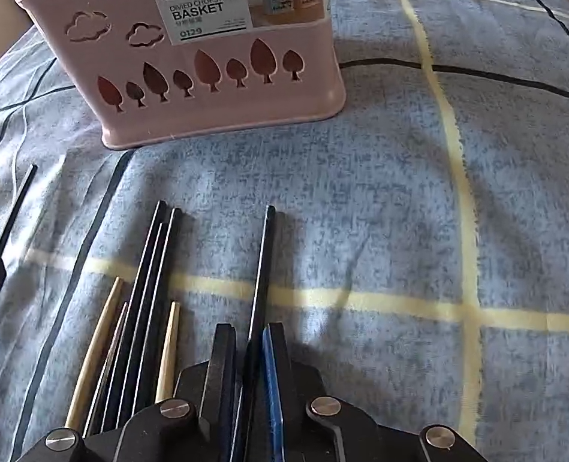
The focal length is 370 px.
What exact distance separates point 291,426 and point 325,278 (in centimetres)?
6.8

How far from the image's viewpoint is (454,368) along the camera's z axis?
0.357 ft

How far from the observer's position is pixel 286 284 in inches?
5.37

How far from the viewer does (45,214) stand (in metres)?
0.17

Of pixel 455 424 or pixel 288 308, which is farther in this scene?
pixel 288 308

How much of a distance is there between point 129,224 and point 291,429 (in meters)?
0.13

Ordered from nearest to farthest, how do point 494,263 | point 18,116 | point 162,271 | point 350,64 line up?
point 494,263 → point 162,271 → point 350,64 → point 18,116

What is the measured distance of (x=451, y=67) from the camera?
19.7 cm

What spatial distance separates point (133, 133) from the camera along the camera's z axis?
19.5 cm

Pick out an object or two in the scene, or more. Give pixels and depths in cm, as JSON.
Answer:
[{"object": "long black chopstick", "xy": [261, 274], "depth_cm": 13.9}, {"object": "blue checked cloth", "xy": [518, 199], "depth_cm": 13.9}, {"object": "pink basket", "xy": [189, 69], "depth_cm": 16.6}]

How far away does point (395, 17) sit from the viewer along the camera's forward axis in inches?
9.48

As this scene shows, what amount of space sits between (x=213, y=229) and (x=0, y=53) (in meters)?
1.52

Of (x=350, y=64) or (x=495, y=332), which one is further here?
(x=350, y=64)

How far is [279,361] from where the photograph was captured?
3.78 inches

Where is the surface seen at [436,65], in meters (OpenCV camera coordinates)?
(0.097, -0.103, 0.200)

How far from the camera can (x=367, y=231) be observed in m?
0.14

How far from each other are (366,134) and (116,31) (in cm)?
13.0

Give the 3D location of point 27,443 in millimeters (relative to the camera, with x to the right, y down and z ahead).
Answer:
(-108, 91, 109)
